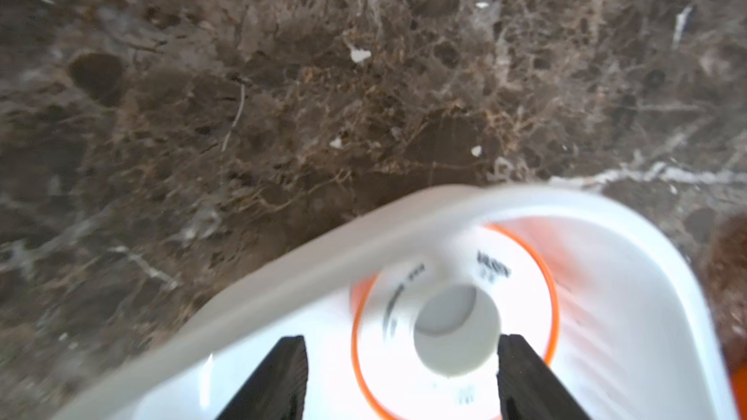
How much reach is still needed along the approach axis to get level with the spool at [435, 310]?
(a) 32 mm (b) 21 mm
Answer: b
Relative to the hand, does the spool at [435, 310] fall on the left or right?
(a) left (b) right
Answer: b
